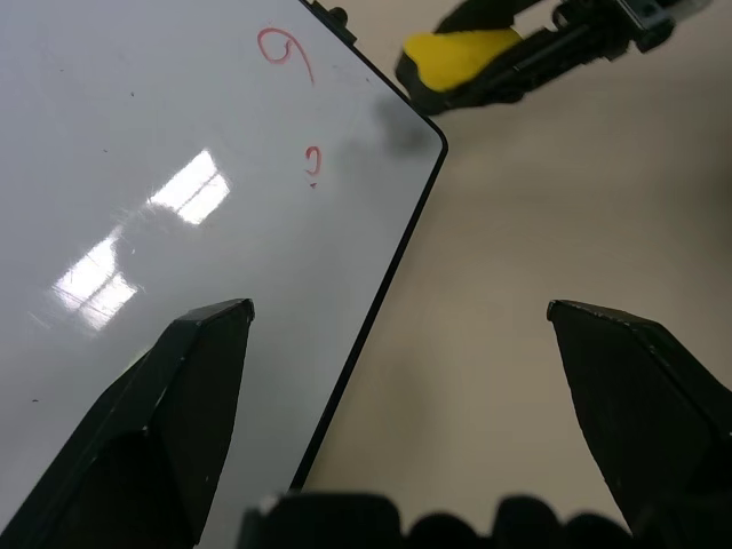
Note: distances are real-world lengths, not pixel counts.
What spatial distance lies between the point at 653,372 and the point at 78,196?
0.172 meters

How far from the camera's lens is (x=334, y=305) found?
0.654 feet

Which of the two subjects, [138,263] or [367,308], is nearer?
[138,263]

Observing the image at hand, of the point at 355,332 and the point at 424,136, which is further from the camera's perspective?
the point at 424,136

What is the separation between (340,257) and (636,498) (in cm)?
15.5

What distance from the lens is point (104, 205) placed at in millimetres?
158

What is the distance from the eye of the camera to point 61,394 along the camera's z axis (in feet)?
0.441

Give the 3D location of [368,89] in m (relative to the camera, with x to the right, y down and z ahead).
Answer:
(0.002, -0.110, 0.264)

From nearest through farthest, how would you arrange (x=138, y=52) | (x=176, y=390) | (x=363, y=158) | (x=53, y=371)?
(x=176, y=390)
(x=53, y=371)
(x=138, y=52)
(x=363, y=158)

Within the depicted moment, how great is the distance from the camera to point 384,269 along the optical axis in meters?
0.223

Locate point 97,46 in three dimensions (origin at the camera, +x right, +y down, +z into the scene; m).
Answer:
(-0.105, -0.091, 0.175)

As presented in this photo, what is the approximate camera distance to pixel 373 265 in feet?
0.720

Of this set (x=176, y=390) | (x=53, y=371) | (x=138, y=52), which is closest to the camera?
(x=176, y=390)

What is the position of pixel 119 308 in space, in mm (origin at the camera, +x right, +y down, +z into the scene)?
(-83, 10, 151)

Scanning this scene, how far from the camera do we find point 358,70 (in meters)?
0.265

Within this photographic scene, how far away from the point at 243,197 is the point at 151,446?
14.6 centimetres

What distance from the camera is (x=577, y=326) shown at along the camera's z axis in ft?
0.306

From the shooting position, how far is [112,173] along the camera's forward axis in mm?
163

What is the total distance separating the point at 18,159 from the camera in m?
0.147

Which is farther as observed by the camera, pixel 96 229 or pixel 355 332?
pixel 355 332

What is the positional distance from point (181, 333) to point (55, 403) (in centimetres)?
9.1

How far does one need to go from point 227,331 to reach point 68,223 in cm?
10.0

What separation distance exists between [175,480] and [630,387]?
0.072 meters
